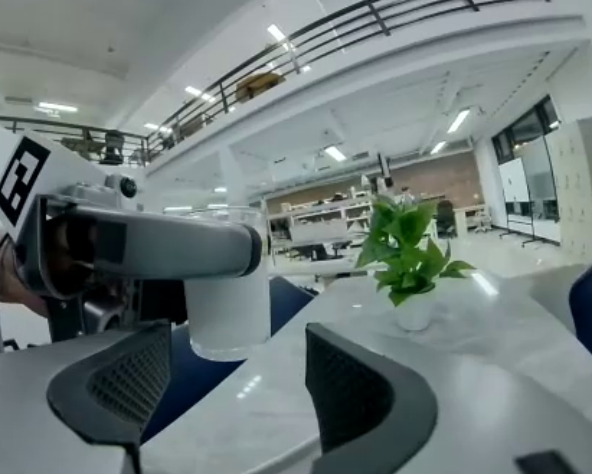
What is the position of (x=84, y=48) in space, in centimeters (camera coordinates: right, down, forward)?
(-425.2, -414.2, 216.8)

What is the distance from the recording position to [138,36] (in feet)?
8.481

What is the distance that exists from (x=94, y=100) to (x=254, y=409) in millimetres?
7603

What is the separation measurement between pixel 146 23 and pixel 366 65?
4.221 meters

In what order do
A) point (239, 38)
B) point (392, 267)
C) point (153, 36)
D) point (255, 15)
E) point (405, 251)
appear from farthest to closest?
point (239, 38) > point (255, 15) > point (153, 36) > point (392, 267) > point (405, 251)

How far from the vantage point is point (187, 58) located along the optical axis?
11.224ft

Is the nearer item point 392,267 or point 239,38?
point 392,267

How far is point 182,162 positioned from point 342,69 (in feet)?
9.863

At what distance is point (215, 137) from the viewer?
3.058 meters

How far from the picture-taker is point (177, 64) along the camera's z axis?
349.7 centimetres

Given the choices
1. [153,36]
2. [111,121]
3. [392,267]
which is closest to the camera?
[392,267]

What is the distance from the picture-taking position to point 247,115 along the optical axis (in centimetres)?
274.3

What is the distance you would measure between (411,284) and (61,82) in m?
7.434

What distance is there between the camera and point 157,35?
271.5 centimetres

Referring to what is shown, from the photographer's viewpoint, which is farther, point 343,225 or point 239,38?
point 239,38

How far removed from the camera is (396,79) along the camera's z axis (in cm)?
213.6

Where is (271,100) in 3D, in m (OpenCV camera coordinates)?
(-0.242, -1.789, 2.537)

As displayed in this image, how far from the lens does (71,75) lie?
257.0 centimetres

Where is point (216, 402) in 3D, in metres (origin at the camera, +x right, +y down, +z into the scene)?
(-0.122, 0.303, 0.326)

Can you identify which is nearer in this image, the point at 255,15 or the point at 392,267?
the point at 392,267

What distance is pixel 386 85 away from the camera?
2.253m

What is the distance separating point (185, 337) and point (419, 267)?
572 mm

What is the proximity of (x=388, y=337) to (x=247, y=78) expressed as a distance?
384.6 cm
